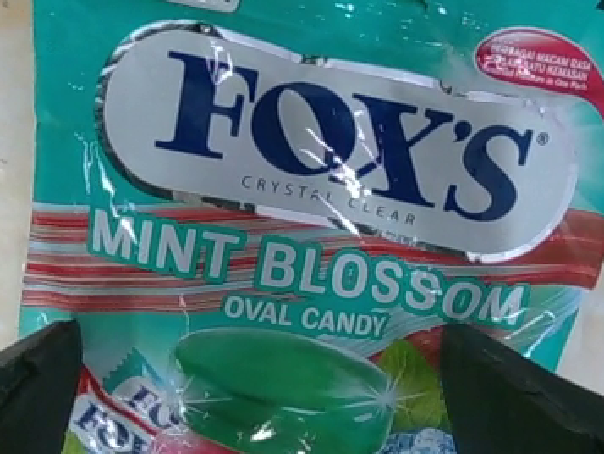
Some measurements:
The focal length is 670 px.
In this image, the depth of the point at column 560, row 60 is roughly 0.137 metres.
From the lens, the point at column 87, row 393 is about 0.147 metres away.
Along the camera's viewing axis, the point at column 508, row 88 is 0.136 metres out.
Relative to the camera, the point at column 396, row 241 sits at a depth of 0.141 metres.
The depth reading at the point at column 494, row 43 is 0.135 metres.
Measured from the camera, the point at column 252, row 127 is 0.135 metres away.
